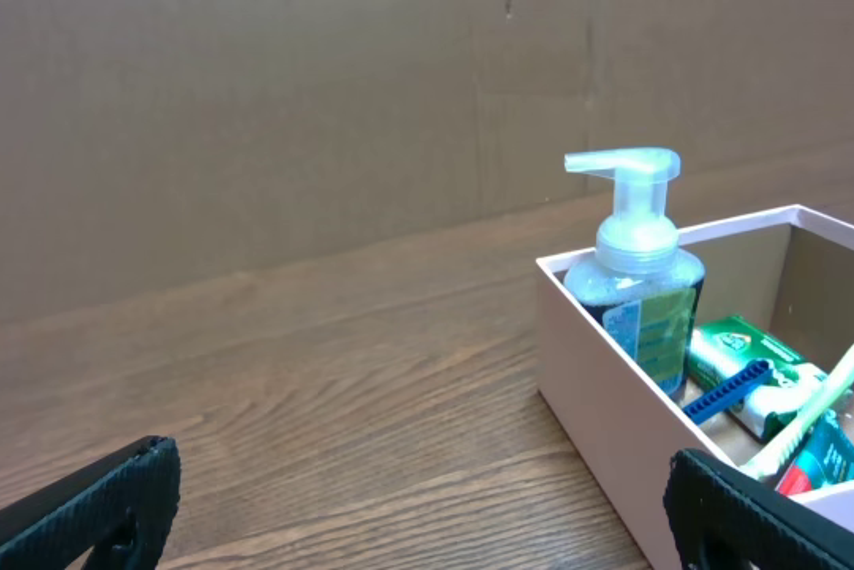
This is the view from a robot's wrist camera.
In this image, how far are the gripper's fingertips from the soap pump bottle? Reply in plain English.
Straight-line range from the fingertips to the soap pump bottle: 220 millimetres.

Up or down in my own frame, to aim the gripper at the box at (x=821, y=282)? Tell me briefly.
Go down.

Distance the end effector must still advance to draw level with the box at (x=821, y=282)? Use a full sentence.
In the pointing direction, the distance still to close between the jaws and the box is 227 millimetres.

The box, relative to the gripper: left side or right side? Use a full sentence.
To line up with the box, the gripper must shift right.

